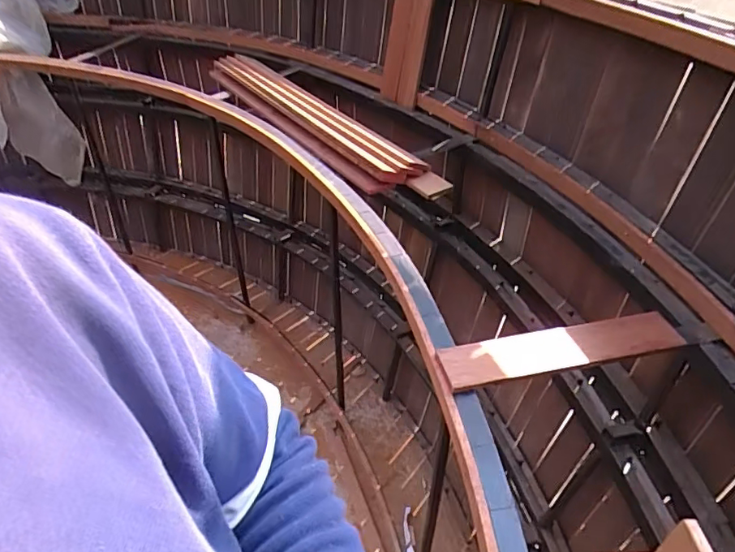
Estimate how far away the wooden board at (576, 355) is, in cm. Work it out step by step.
Endpoints: (444, 371), (672, 325)
Physical size ~ 30.4 cm
Size in pixels = sqrt((672 - 444)**2 + (371 - 325)**2) = 233 px
Focal length ~ 530 px
Depth = focal length * physical size / size in pixels = 530 * 30.4 / 233 = 69.2 cm
